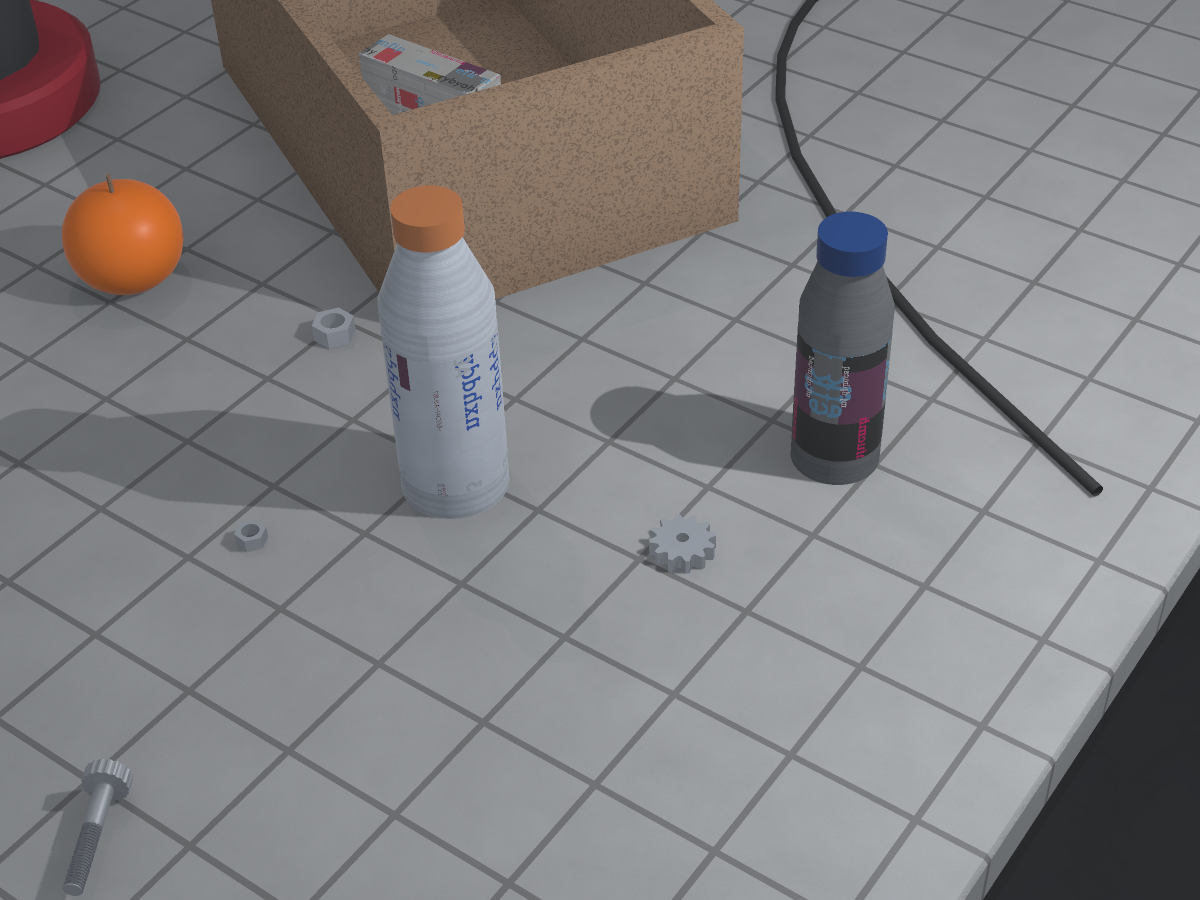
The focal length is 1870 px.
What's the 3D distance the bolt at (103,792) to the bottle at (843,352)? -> 362 millimetres
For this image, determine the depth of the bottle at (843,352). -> 821 millimetres
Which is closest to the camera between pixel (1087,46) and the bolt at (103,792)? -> the bolt at (103,792)
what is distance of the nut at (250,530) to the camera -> 859 millimetres
